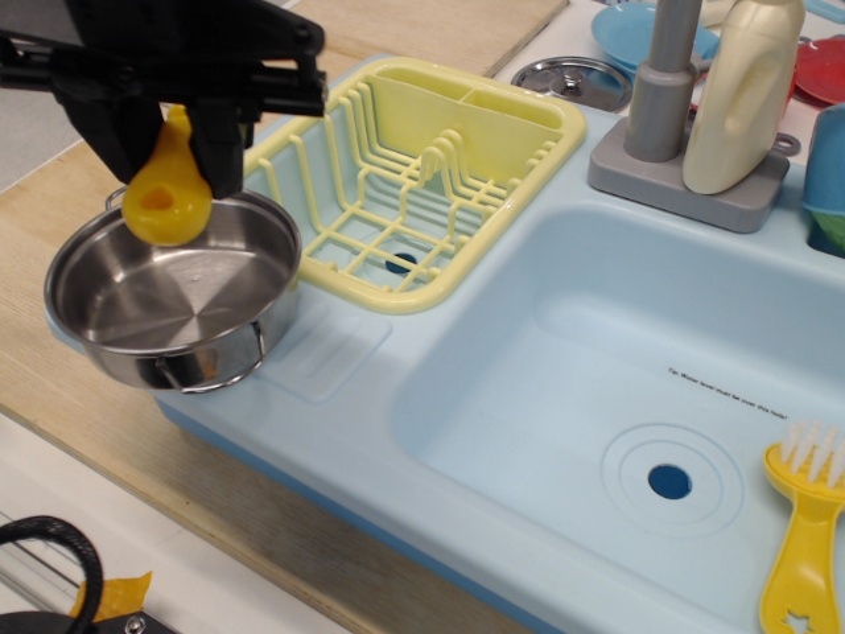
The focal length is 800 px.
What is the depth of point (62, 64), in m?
0.232
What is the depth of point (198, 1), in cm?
22.7
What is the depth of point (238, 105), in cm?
23.5
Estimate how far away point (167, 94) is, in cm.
24.1
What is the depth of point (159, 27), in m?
0.209
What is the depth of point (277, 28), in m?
0.223
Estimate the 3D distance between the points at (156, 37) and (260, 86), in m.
0.034
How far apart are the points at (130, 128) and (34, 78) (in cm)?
3.0
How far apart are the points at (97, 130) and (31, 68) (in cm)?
2.4
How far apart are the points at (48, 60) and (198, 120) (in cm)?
4.9
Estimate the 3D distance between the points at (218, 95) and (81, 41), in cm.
3.8
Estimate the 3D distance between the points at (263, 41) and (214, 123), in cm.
3.0
